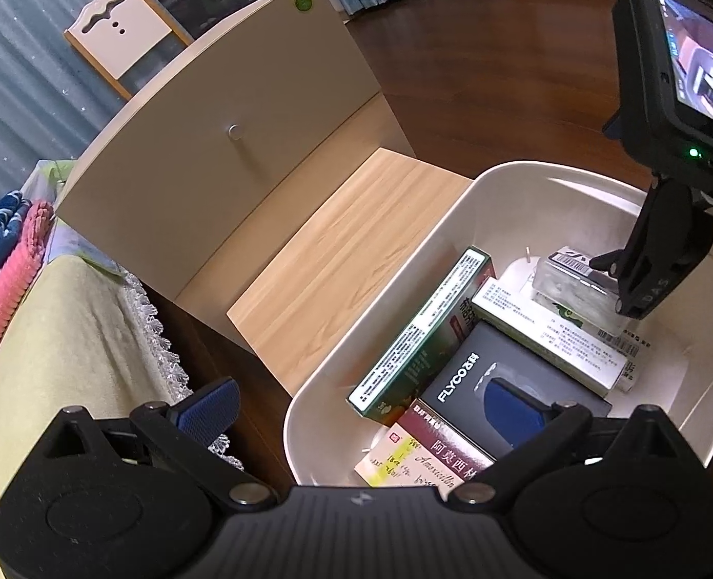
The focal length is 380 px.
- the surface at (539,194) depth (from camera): 26.8 cm
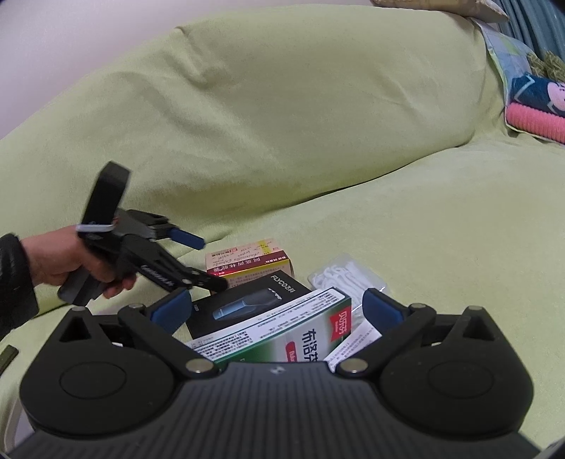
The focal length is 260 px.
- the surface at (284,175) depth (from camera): 50.0 cm
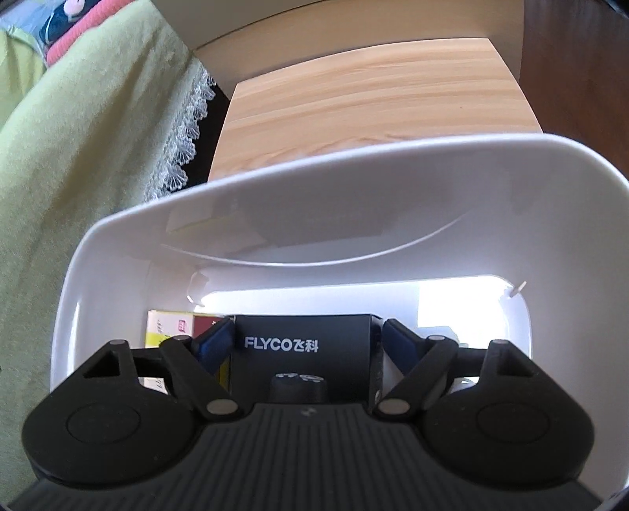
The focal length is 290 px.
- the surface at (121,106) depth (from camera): 31.1 cm
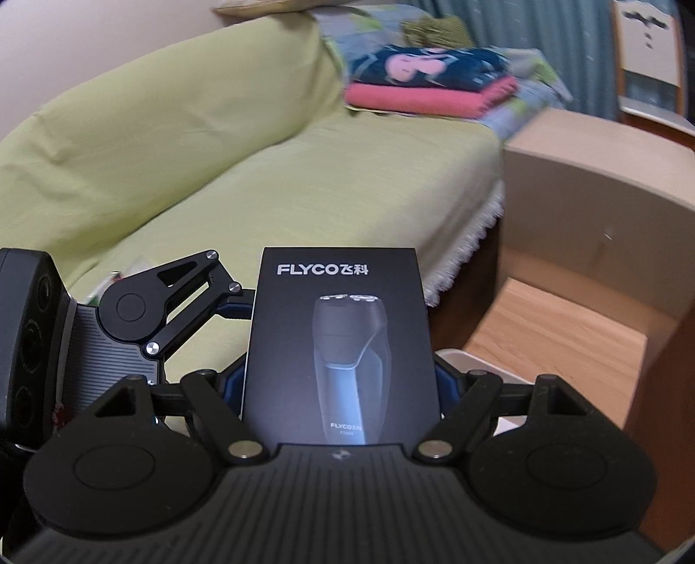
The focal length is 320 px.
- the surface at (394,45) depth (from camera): 102.2 cm
